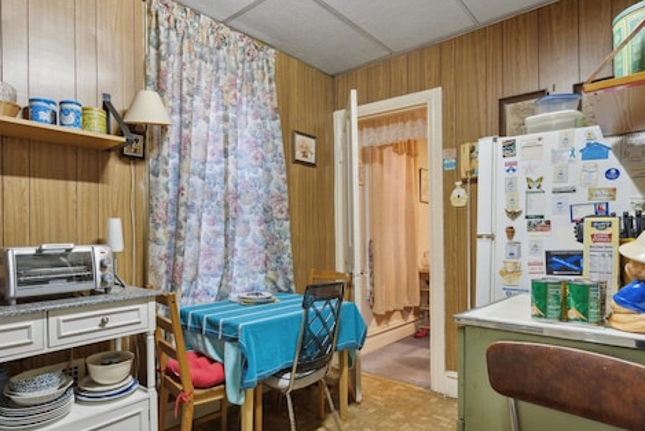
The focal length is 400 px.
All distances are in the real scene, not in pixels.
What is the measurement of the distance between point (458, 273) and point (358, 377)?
1.05 metres

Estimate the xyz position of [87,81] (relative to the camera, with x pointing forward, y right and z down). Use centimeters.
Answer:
(202, -125, -71)

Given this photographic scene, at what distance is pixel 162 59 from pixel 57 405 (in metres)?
1.85

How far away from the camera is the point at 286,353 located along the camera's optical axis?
207 cm

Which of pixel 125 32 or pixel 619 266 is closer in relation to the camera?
pixel 619 266

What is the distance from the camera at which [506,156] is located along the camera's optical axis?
2.03 metres

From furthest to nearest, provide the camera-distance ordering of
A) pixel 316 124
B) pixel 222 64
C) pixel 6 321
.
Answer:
pixel 316 124, pixel 222 64, pixel 6 321

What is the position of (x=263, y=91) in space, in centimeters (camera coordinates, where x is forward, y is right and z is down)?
(294, -45, -91)

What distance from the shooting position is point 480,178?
213 centimetres

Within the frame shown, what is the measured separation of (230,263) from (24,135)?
1.36 m

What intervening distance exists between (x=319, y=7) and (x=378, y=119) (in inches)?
49.2

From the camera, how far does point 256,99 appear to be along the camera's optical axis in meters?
2.89

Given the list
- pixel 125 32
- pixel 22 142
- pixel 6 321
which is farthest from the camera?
pixel 125 32

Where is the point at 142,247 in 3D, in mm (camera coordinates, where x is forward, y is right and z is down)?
(2213, -1050, 185)

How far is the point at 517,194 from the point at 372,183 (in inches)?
95.8

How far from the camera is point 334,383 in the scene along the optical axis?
3.11 metres

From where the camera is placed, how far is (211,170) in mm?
2532

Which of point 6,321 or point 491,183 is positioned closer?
point 6,321

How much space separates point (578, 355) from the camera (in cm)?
115

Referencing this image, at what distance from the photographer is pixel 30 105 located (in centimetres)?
169

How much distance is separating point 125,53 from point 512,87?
8.04 ft

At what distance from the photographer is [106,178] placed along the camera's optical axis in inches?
81.5
